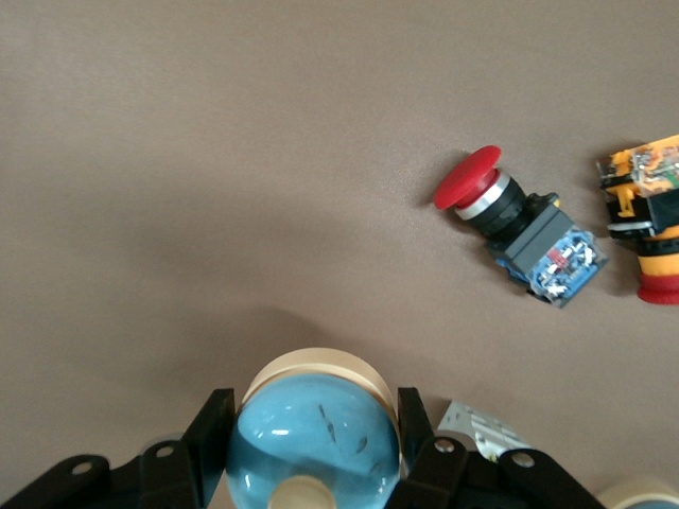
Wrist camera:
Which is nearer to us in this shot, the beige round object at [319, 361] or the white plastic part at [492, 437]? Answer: The beige round object
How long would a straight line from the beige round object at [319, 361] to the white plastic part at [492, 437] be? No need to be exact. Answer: Approximately 4 in
